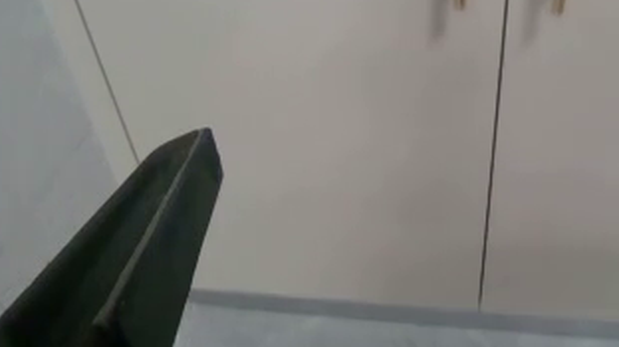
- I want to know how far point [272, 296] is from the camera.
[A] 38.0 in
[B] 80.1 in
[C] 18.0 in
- [A] 38.0 in
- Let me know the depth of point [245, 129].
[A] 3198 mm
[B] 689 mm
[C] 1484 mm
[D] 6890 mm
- [B] 689 mm
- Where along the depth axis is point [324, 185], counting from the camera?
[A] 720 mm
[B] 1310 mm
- [A] 720 mm
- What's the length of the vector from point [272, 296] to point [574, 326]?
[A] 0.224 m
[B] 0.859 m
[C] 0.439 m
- [C] 0.439 m
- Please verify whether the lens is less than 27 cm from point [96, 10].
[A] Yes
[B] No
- [B] No
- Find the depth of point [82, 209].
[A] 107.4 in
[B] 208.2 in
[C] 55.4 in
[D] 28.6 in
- [D] 28.6 in
